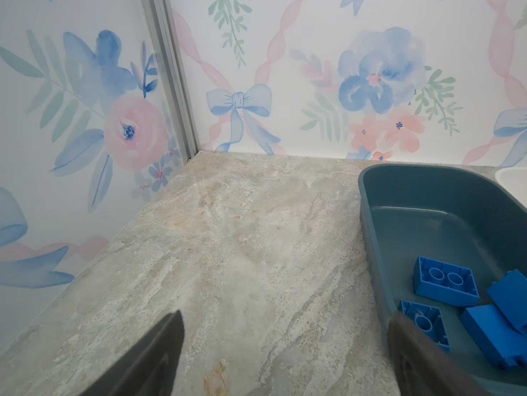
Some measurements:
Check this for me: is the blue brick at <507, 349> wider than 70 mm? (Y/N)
N.

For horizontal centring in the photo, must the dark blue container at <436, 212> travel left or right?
left

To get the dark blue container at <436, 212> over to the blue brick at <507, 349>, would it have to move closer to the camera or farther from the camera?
closer

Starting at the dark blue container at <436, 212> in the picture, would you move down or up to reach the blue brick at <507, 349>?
down

